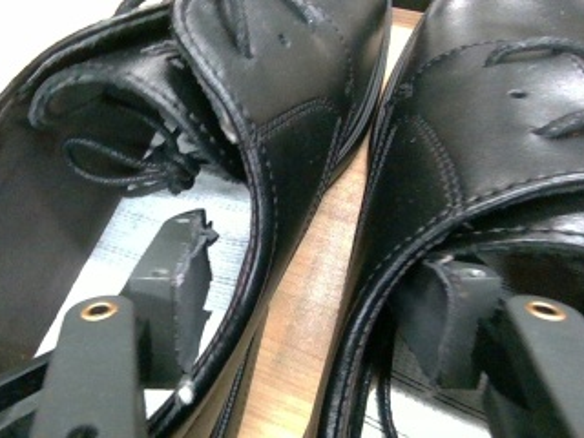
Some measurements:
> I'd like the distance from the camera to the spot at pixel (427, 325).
7.9 cm.
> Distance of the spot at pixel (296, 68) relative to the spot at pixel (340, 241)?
Best guess: 9.8 cm.
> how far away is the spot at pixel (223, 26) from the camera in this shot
The spot at pixel (223, 26) sits about 7.1 cm away.
